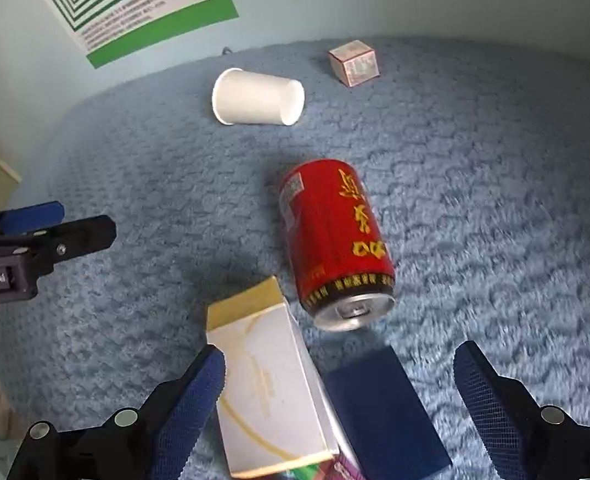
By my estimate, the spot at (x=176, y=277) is 0.322 m from the camera.
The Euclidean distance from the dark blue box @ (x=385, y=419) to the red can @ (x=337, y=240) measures 0.116 m.
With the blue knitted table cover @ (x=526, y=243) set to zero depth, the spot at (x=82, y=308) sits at 0.134 m.
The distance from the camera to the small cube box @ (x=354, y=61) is 0.360 m.
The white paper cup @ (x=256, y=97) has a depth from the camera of 0.348 m.
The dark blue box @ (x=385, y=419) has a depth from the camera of 0.179 m.
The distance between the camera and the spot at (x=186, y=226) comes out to 0.353 m.
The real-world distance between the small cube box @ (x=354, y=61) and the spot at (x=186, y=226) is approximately 0.271 m.
